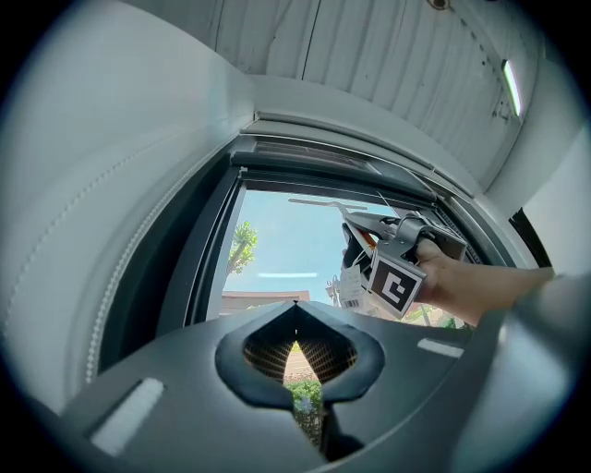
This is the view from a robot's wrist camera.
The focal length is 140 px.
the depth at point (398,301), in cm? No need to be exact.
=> Maybe 12cm.
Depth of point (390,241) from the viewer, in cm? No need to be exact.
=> Estimated at 15cm.
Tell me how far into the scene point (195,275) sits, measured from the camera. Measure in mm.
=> About 125mm from the camera.
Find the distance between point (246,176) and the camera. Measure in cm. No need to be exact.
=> That's 30cm.
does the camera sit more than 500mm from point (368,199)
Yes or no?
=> No
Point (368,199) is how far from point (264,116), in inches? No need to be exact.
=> About 33in.
